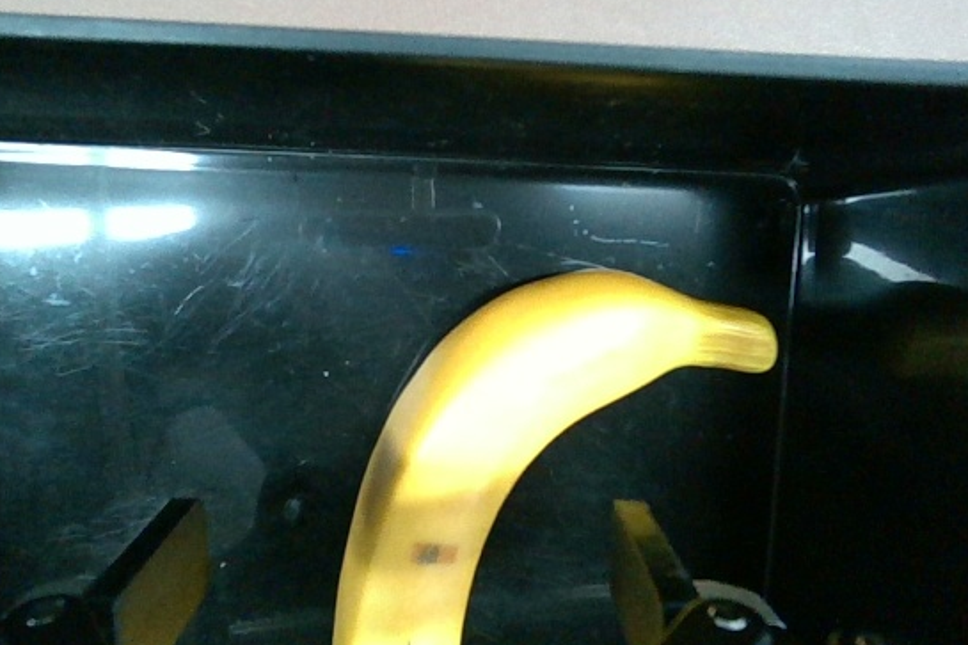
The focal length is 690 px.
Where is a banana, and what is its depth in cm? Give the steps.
Location: (565, 343)
Opposite edges: (334, 636), (669, 288)
Size in pixels = sqrt((669 - 334)^2 + (636 - 288)^2) = 483 px
Physical size: about 13.0 cm
Depth = focal length * physical size / size in pixels = 690 * 13.0 / 483 = 18.6 cm
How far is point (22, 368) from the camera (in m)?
0.205
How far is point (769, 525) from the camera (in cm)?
21.6
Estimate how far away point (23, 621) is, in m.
0.102
